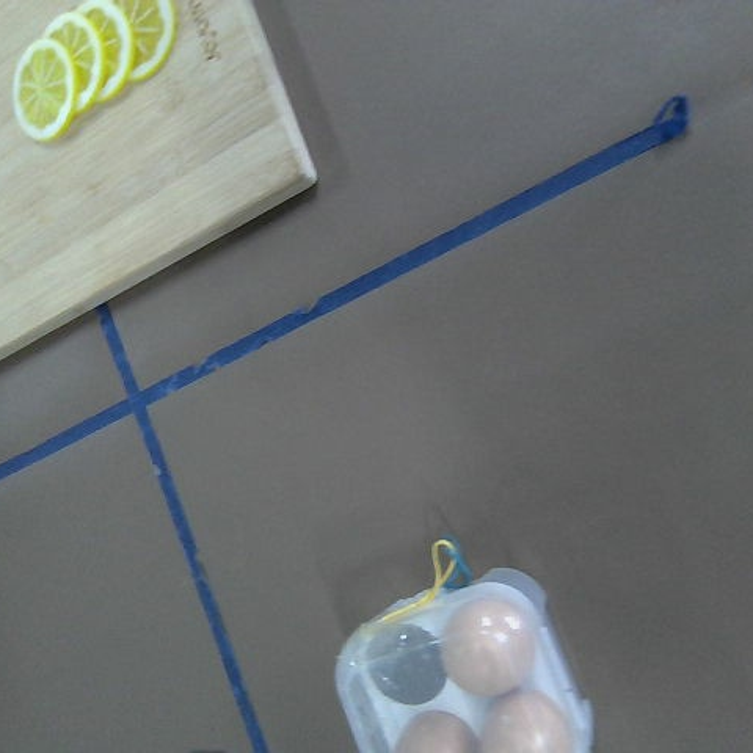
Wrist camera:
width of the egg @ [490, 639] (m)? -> 0.041
